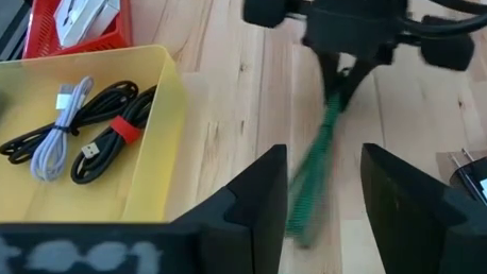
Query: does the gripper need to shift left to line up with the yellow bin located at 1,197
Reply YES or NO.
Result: YES.
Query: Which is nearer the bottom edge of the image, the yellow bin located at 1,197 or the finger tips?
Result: The yellow bin located at 1,197.
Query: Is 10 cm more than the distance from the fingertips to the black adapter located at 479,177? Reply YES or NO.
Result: NO.
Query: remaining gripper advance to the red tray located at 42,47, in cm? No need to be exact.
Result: Roughly 30 cm.
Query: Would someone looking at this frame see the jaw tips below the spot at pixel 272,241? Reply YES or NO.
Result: NO.
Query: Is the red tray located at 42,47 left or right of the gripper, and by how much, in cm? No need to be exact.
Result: Left by 31 cm.
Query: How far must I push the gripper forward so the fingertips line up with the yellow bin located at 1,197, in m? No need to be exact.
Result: Roughly 0.20 m.
